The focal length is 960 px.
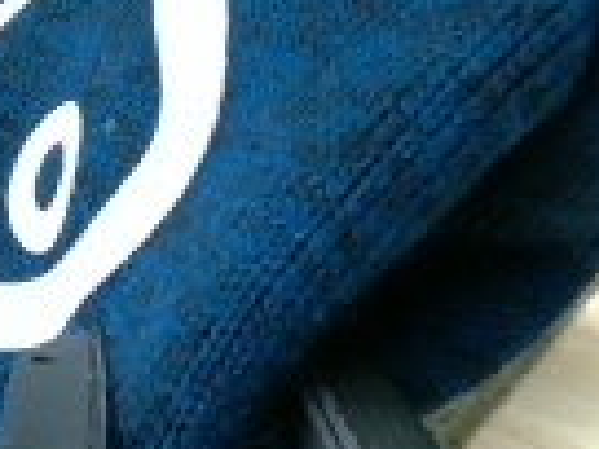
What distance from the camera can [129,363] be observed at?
9.0 centimetres

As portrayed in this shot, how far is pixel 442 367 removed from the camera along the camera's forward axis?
107 millimetres

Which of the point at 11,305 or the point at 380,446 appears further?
the point at 11,305

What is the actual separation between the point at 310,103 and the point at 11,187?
0.060 metres

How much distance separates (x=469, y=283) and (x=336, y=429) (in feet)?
0.102

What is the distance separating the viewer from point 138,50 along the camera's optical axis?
12.2cm

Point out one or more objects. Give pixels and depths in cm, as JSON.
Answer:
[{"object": "cloth", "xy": [389, 121], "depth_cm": 8.6}]

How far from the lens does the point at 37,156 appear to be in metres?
0.133

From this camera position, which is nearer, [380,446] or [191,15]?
[380,446]

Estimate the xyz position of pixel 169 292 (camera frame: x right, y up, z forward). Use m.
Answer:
(-0.012, -0.007, 0.092)

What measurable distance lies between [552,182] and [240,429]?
0.038 meters

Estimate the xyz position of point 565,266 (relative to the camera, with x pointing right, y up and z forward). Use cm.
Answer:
(2.6, -0.5, 10.5)

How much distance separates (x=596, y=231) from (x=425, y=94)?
0.093 ft

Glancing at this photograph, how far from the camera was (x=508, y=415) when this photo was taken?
364mm

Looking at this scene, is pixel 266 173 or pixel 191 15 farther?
pixel 191 15

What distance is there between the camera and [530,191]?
3.92 inches

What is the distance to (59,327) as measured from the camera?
0.107 m

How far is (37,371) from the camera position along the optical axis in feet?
0.280
